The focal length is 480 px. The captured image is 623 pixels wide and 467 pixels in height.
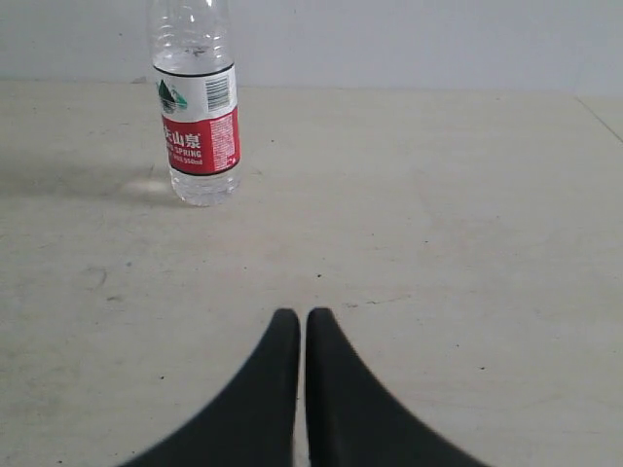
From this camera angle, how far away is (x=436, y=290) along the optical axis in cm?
36.0

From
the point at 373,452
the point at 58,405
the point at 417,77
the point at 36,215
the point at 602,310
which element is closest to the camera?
the point at 373,452

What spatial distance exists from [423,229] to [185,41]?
247 millimetres

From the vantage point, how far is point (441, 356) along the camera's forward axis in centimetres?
31.3

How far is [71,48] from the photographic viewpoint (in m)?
0.64

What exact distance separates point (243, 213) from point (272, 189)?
46 millimetres

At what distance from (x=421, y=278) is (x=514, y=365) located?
0.09m

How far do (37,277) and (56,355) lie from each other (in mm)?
82

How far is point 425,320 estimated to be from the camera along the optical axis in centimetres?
33.7

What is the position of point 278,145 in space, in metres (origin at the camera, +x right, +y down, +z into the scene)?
(-0.035, -0.076, 0.535)

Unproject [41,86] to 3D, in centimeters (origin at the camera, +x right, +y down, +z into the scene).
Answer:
(-36.1, -17.2, 65.1)

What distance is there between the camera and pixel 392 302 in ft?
1.15

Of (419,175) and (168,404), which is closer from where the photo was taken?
(168,404)

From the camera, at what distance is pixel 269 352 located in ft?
0.30

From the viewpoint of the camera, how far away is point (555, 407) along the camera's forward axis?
287mm

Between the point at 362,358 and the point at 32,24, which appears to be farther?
the point at 32,24

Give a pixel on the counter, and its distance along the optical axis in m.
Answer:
(439, 224), 0.425 m

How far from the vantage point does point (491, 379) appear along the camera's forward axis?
0.985 feet
